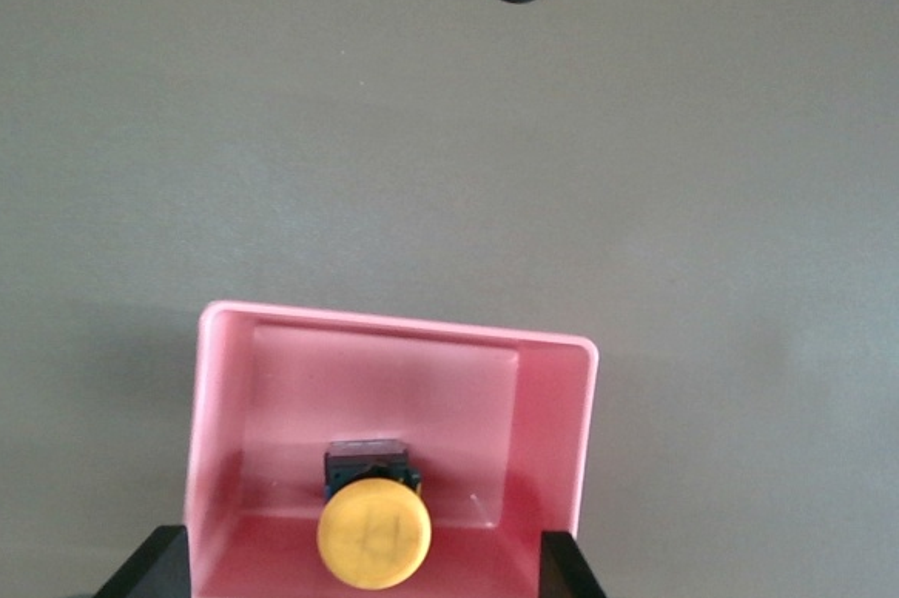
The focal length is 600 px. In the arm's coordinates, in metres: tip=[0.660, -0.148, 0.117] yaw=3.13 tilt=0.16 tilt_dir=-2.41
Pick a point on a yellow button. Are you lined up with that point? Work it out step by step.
Yellow button: pixel (377, 529)
Where the gripper would land: (362, 499)
Gap right in the picture ~ 0.004 m
Gap up in the picture ~ -0.010 m
Picture right, in the arm's axes = (cos(yaw), sin(yaw)) = (cos(3.13), sin(3.13)) = (-1.000, 0.012)
Picture up, in the arm's axes = (-sin(yaw), cos(yaw)) = (-0.012, -1.000)
Move = gap right * picture right + gap up * picture up = 0.004 * (-1.000, 0.012) + (-0.010) * (-0.012, -1.000) = (-0.004, 0.010) m
Target = tip + move = (0.660, -0.148) + (-0.004, 0.010) = (0.656, -0.138) m
Distance to move = sqrt((-0.004)**2 + 0.010**2) = 0.011 m
Lined up (within 0.02 m)? 0.011 < 0.02, so yes
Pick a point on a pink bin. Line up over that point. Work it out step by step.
Pink bin: pixel (489, 403)
Where the gripper would land: (362, 499)
Gap right in the picture ~ 0.065 m
Gap up in the picture ~ 0.022 m
Picture right, in the arm's axes = (cos(yaw), sin(yaw)) = (cos(3.13), sin(3.13)) = (-1.000, 0.012)
Picture up, in the arm's axes = (-sin(yaw), cos(yaw)) = (-0.012, -1.000)
Move = gap right * picture right + gap up * picture up = 0.065 * (-1.000, 0.012) + 0.022 * (-0.012, -1.000) = (-0.065, -0.021) m
Target = tip + move = (0.660, -0.148) + (-0.065, -0.021) = (0.595, -0.169) m
Distance to move = sqrt((-0.065)**2 + (-0.021)**2) = 0.068 m
Lined up already (within 0.02 m)? 0.068 >= 0.02, so no
